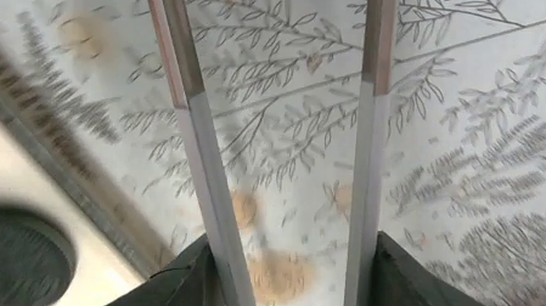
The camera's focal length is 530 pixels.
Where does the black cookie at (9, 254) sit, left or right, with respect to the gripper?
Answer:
Left
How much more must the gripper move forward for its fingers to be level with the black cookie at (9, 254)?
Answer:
About 16 millimetres
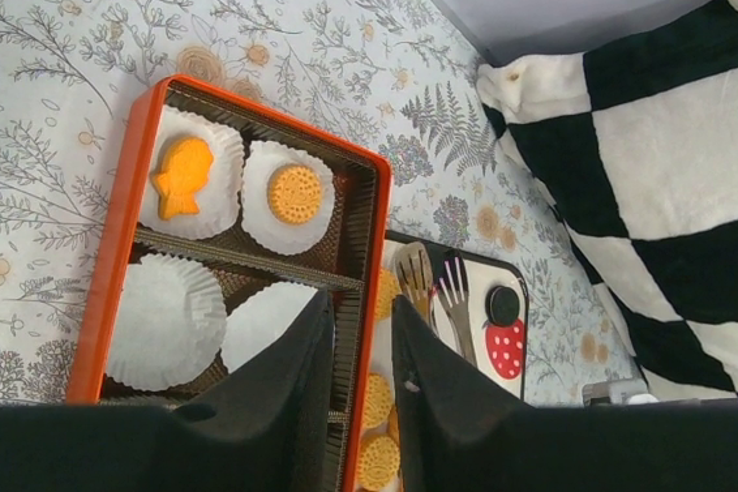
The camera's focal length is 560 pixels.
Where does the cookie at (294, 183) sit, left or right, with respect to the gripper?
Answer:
Left
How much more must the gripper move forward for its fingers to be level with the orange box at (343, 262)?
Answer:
About 205 millimetres
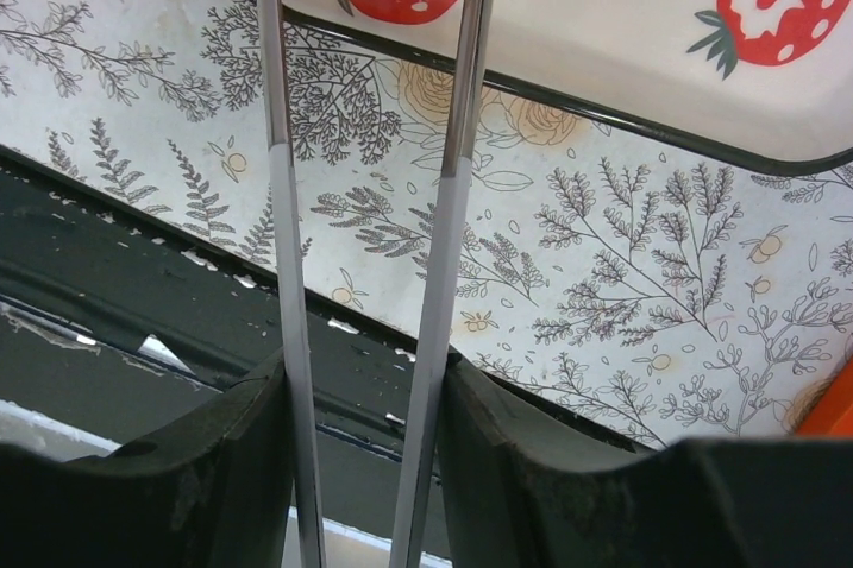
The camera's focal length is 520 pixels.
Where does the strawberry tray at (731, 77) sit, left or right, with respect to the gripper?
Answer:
Right
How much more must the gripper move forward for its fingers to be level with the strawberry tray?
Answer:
About 102 millimetres
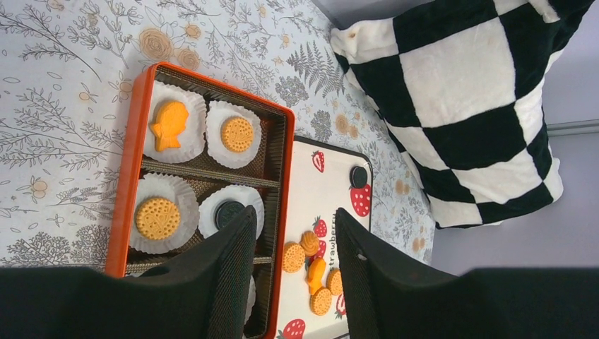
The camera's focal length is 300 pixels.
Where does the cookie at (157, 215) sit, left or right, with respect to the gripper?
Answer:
Left
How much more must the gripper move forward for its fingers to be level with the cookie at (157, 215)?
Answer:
About 100 millimetres
